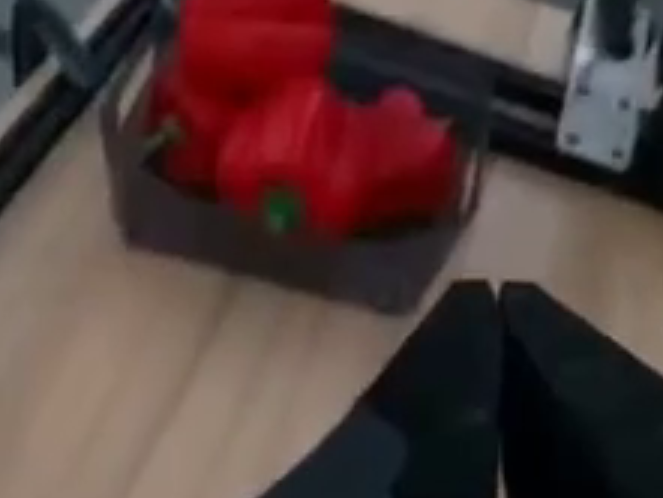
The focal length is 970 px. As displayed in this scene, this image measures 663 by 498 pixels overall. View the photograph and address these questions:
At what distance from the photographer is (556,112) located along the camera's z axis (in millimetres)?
615

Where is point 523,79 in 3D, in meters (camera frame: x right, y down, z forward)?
(0.125, -0.110, 0.618)

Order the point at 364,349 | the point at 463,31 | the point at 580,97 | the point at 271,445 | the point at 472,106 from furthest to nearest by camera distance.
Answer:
the point at 463,31 > the point at 580,97 > the point at 472,106 > the point at 364,349 > the point at 271,445

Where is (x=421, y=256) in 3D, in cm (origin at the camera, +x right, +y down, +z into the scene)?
(4.7, 0.3, 49.6)

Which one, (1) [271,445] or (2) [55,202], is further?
(2) [55,202]

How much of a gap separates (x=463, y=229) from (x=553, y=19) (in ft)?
0.843

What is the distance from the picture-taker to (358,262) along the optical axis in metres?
0.497

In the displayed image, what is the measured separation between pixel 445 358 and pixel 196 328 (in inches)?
16.42

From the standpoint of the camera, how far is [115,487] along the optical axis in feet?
1.443

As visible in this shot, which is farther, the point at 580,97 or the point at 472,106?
the point at 580,97

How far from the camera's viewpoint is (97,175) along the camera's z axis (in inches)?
21.38

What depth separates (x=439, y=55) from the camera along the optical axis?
0.592m

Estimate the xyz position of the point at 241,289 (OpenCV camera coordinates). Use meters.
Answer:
(-0.045, 0.020, 0.513)

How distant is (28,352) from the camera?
18.60 inches

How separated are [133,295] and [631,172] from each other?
1.022ft

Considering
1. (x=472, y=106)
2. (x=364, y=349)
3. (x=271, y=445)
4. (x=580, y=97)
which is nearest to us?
(x=271, y=445)

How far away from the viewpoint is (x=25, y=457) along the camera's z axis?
0.443 metres

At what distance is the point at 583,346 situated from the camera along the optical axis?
87mm

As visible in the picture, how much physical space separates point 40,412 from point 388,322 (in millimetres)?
174

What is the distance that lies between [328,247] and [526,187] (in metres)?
0.160

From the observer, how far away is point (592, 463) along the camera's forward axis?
69mm

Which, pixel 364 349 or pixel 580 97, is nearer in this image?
pixel 364 349

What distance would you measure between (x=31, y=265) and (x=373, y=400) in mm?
450
